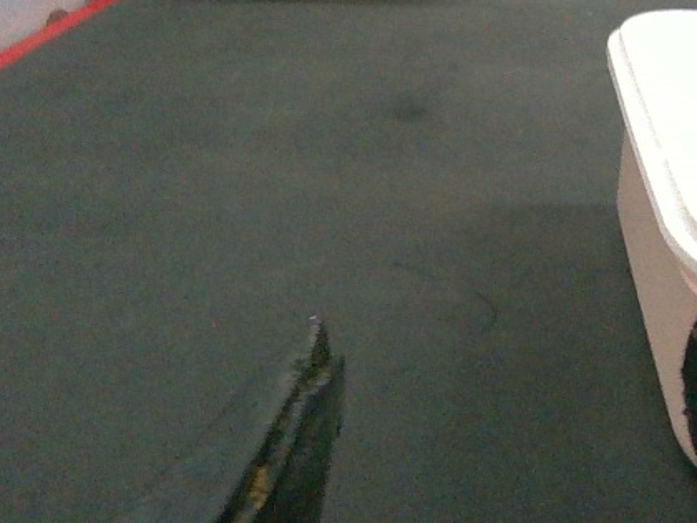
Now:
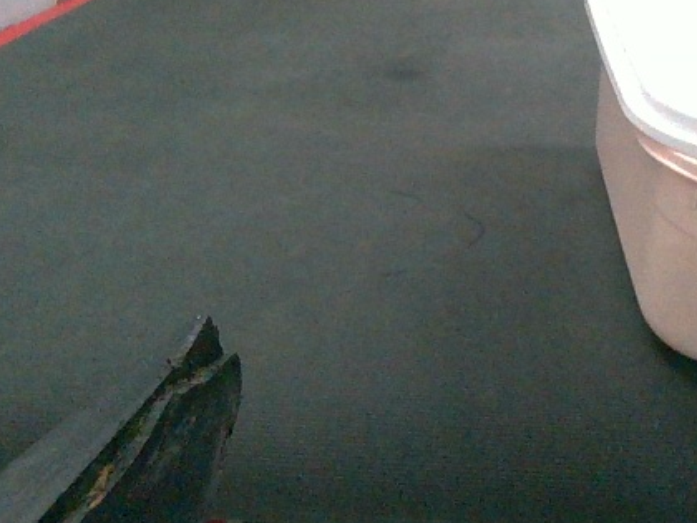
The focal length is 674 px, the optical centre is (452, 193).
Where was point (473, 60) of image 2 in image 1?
[483, 94]
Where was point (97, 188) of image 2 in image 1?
[77, 259]
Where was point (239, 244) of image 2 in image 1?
[229, 333]
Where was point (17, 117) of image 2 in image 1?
out of view
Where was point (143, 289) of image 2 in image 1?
[123, 393]
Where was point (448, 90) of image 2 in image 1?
[456, 131]
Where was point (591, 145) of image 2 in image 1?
[611, 201]
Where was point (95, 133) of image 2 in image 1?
[78, 188]
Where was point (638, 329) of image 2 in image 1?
[669, 447]
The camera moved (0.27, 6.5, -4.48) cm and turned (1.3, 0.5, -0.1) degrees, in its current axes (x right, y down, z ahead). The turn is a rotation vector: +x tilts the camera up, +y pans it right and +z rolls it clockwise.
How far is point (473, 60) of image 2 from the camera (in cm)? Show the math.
Match in image 1: (483, 94)
Lens distortion: small
Without the rotation = (483, 94) rotated by (-1.3, -0.5, 0.1) degrees = (477, 110)
Shift in y = 110 - 60 = 50 px
Pixels from centre = 110 - 193 = -83 px
Depth = (focal length * move down - pixels from centre * move ahead) / shift = (674 * 6.5 - (-83) * (-4.48)) / 50 = (4381 - 371.84) / 50 = 4009.16 / 50 = 80.2 cm
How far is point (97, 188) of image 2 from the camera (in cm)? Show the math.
Match in image 1: (77, 259)
Lens distortion: small
Without the rotation = (77, 259) rotated by (-1.3, -0.5, 0.1) degrees = (68, 274)
Shift in y = 274 - 188 = 86 px
Pixels from centre = 274 - 193 = 81 px
Depth = (focal length * move down - pixels from centre * move ahead) / shift = (674 * 6.5 - 81 * (-4.48)) / 86 = (4381 - (-362.88)) / 86 = 4743.88 / 86 = 55.2 cm
